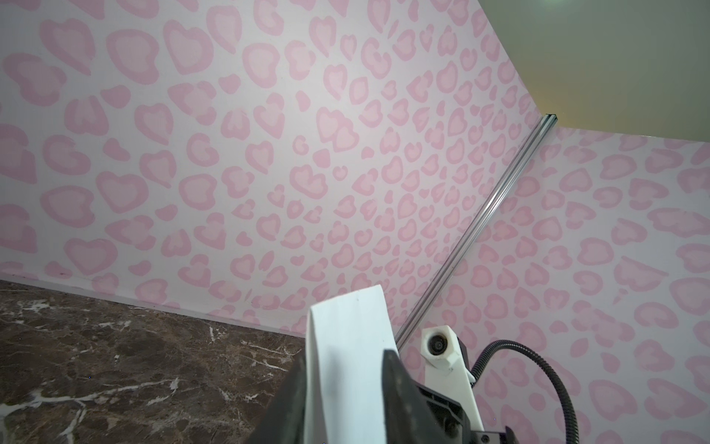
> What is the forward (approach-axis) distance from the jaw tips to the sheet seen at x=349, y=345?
12 mm
